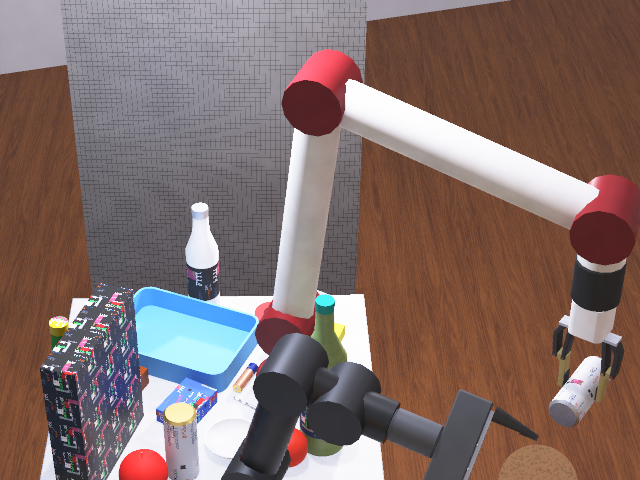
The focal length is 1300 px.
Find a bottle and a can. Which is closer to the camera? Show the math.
Bottle: pixel (202, 258), depth ~ 237.0 cm
Can: pixel (181, 441), depth ~ 205.0 cm
Comparison: 205.0 < 237.0
Answer: can
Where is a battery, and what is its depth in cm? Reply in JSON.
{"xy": [245, 377], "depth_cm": 229.1}
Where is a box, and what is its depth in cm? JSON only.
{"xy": [94, 387], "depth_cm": 198.7}
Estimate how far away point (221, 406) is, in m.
2.256
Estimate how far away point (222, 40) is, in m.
2.509
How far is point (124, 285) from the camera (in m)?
2.847
